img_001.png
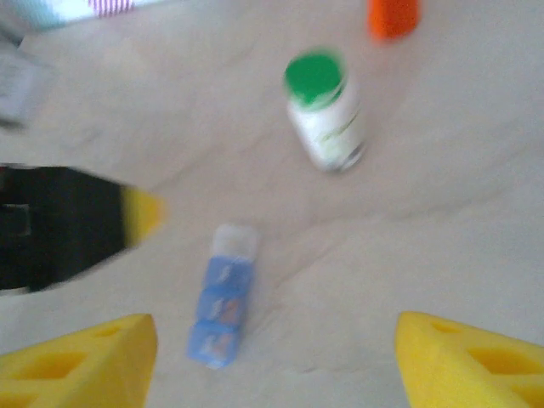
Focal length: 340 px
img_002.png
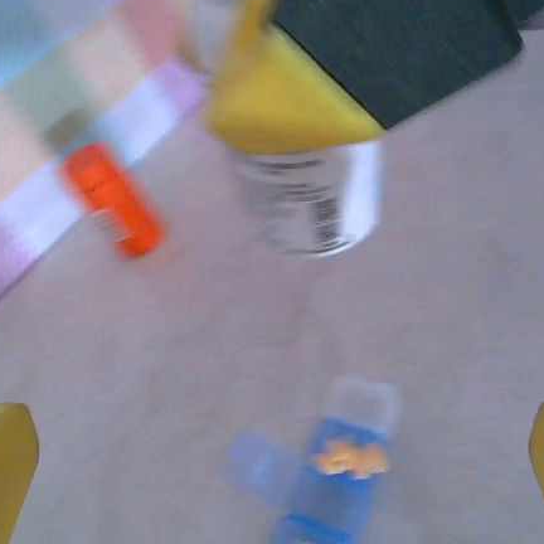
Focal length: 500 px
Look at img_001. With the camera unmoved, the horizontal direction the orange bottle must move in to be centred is left.
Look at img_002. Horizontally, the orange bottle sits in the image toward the left.
